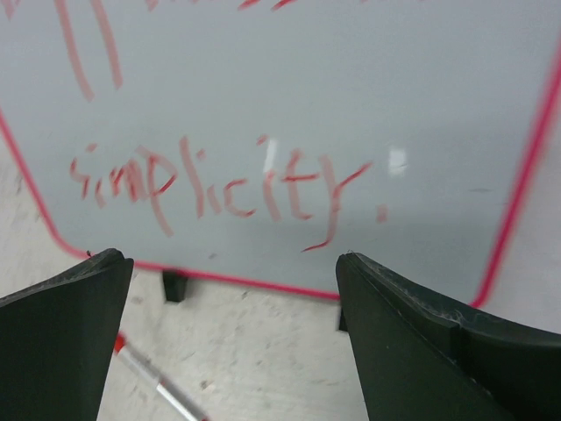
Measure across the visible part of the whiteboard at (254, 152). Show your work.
Real size ≈ 34.7 cm
Opposite edges: (13, 152), (537, 152)
Size in pixels = 537 - 13 = 524 px
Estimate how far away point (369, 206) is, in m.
0.228
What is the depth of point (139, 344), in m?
0.340
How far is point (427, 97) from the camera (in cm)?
18.3
